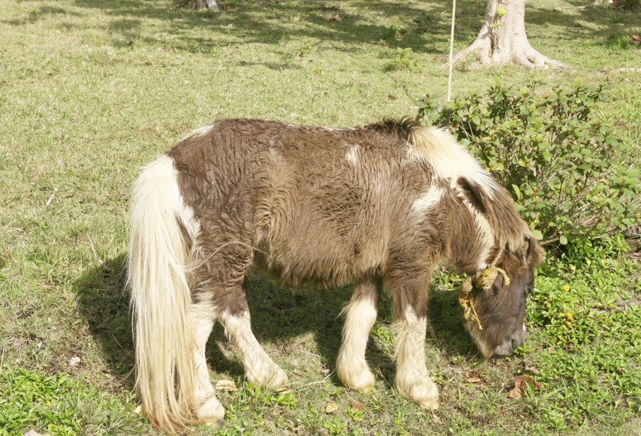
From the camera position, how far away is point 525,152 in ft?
19.7

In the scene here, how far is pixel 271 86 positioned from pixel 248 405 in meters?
6.52

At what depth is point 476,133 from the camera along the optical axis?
6167mm

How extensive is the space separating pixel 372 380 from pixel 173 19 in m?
11.1

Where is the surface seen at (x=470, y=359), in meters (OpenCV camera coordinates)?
(1.10, 1.03, 5.33)

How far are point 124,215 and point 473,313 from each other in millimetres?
3133

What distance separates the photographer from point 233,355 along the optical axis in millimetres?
5118

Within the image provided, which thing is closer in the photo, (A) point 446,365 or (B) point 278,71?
(A) point 446,365

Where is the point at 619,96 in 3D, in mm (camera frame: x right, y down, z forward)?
(4148, -1686, 10103)

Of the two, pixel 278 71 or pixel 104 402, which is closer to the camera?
pixel 104 402

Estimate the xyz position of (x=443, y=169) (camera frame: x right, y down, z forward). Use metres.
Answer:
(0.79, -0.31, 4.67)

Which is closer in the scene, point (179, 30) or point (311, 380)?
point (311, 380)

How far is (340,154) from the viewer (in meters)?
4.51

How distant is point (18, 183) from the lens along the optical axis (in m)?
6.92

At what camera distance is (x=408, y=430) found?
4.60 m

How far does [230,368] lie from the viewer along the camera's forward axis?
16.4ft

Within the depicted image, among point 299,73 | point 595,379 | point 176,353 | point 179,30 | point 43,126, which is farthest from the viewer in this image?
point 179,30

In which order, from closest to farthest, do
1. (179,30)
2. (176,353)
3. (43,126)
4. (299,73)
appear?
(176,353) < (43,126) < (299,73) < (179,30)

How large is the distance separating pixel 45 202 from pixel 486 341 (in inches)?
160

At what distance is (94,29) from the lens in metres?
13.1

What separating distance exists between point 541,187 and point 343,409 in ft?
8.22

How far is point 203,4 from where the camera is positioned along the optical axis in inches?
600

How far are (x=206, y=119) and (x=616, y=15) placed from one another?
10.7 m
